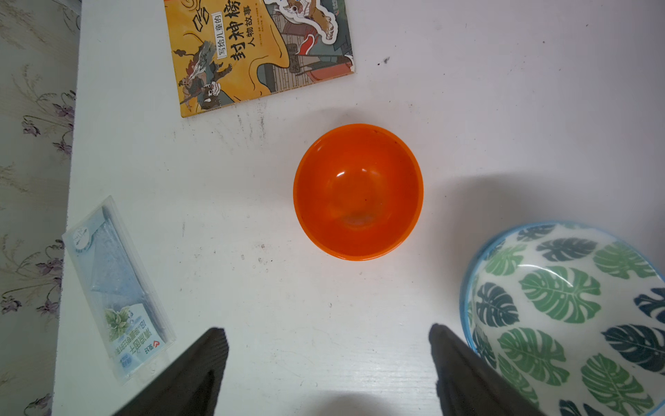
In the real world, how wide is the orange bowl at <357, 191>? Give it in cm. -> 11.0 cm.
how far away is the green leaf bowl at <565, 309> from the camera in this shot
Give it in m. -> 0.190 m.
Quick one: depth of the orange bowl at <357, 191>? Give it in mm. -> 247 mm.
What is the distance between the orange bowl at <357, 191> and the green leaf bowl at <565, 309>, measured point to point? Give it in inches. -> 7.7 in.
